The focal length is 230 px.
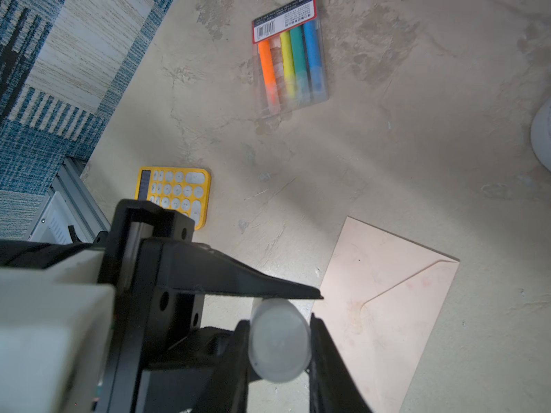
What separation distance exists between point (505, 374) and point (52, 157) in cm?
77.8

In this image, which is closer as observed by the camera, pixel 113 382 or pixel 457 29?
pixel 113 382

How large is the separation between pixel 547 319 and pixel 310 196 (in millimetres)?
232

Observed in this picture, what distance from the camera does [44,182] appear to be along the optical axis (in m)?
0.523

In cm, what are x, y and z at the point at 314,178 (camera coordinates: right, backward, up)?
(4.8, -28.7, 3.3)

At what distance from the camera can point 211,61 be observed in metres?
0.376

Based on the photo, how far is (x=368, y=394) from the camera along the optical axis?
0.786 ft

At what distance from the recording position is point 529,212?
0.664ft

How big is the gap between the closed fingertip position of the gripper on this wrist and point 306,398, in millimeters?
232

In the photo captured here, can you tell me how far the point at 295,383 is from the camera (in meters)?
0.272

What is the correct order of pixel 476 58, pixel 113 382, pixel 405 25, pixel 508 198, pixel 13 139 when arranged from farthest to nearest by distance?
pixel 13 139 → pixel 405 25 → pixel 476 58 → pixel 508 198 → pixel 113 382

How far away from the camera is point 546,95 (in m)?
0.205

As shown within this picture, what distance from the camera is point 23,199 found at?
0.513m

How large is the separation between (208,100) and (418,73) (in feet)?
0.951

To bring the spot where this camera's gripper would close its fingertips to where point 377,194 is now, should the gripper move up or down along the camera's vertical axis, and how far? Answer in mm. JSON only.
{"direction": "up", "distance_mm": 62}

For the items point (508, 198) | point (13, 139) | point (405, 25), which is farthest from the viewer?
point (13, 139)

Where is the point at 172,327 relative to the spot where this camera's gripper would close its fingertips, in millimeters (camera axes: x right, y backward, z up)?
(-53, -24, -8)

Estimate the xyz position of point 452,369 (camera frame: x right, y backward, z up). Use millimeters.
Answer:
(165, -215, -142)

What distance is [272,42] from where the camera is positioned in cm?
31.5

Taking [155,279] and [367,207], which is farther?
[367,207]

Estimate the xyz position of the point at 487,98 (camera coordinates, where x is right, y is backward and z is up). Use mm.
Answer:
(209, -222, 100)

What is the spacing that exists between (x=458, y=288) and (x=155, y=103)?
503 mm

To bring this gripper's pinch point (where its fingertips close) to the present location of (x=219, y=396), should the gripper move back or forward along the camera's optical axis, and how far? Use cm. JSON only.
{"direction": "back", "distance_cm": 3.4}

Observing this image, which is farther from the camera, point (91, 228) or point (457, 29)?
point (91, 228)

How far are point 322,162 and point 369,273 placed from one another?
0.131 m

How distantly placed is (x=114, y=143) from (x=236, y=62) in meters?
0.286

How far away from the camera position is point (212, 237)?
0.339 meters
